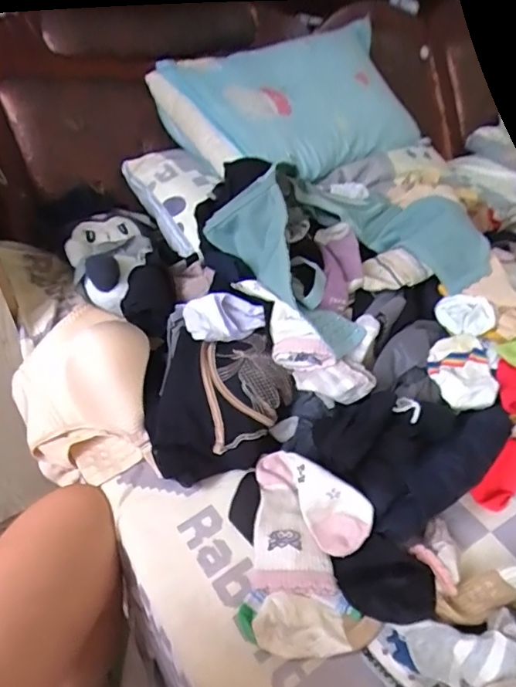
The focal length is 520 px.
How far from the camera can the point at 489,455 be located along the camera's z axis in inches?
22.21

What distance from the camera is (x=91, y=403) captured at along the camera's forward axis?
2.056 ft

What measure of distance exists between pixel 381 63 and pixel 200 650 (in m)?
1.26

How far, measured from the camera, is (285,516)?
1.787 feet

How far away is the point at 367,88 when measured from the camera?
1009 millimetres

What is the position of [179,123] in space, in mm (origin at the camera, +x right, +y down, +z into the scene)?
(-142, -399, 943)

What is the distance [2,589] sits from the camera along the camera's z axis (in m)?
0.46

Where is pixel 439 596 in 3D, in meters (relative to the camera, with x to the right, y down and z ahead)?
(0.167, 0.233, 0.480)

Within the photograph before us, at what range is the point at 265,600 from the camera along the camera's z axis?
487 mm

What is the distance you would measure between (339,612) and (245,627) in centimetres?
9.1

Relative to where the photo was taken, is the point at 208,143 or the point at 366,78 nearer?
the point at 208,143

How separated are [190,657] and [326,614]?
5.40 inches

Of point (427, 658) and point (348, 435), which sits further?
point (348, 435)

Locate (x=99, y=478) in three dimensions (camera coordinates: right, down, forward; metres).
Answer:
(-0.188, 0.161, 0.618)

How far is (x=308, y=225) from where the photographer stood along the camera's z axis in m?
0.73

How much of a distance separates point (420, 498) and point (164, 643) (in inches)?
11.68

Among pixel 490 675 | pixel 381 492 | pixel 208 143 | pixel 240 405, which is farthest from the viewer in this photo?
pixel 208 143

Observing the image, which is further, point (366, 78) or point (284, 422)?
point (366, 78)

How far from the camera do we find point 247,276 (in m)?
0.66

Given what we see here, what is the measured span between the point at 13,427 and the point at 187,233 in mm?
409

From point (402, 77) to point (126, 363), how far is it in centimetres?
105.7

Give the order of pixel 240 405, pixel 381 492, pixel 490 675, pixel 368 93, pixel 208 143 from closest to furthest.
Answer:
pixel 490 675 < pixel 381 492 < pixel 240 405 < pixel 208 143 < pixel 368 93

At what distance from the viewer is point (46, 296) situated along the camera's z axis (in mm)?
779
